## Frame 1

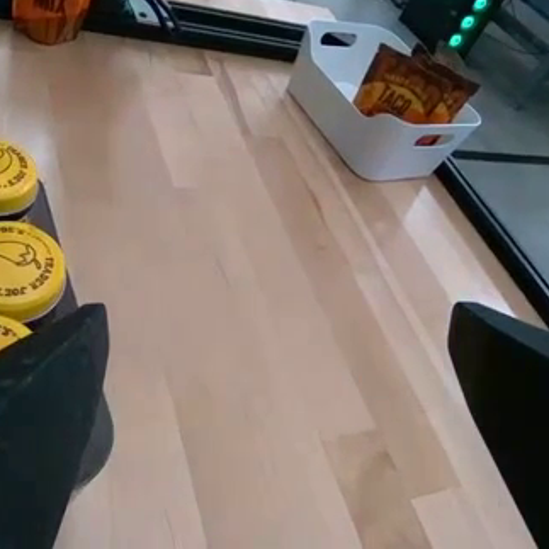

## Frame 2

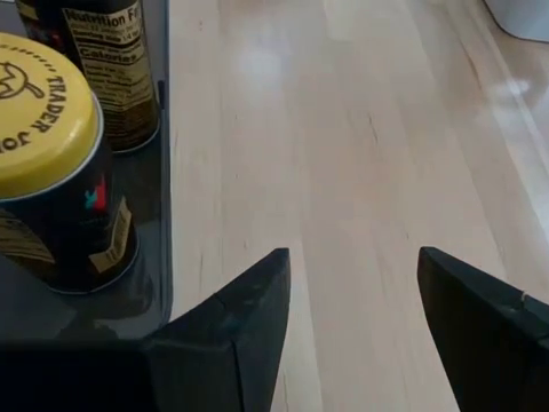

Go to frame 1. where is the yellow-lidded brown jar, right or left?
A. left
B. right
A
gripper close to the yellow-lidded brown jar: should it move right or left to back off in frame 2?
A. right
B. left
A
